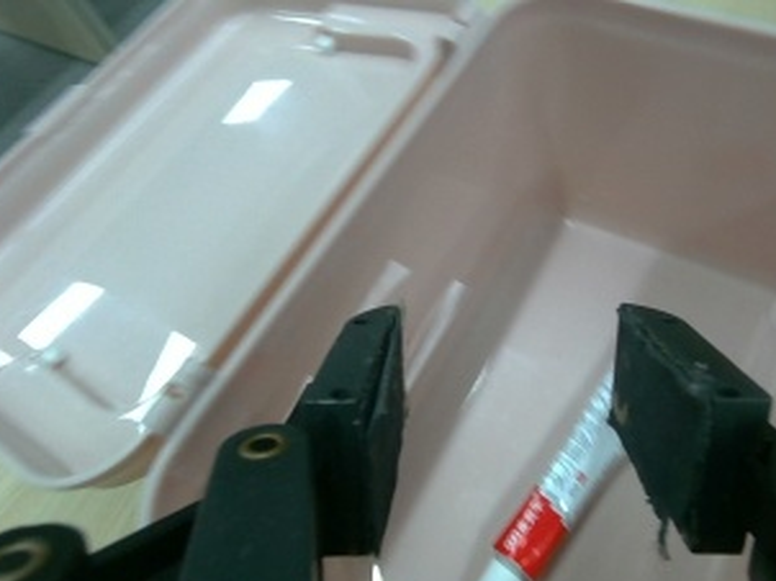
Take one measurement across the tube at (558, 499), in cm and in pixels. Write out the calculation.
True size ≈ 1.9 cm
Edge pixels: (538, 486), (579, 513)
Size in pixels = √((579 − 538)² + (513 − 486)²) = 49 px
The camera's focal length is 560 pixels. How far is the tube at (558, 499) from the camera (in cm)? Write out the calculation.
Depth = focal length × true size / size in pixels = 560 × 1.9 / 49 = 21.7 cm
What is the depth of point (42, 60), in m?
1.495
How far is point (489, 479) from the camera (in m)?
0.245
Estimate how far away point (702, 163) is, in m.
0.230
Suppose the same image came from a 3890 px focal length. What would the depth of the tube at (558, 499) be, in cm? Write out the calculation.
Depth = focal length × true size / size in pixels = 3890 × 1.9 / 49 = 150.8 cm
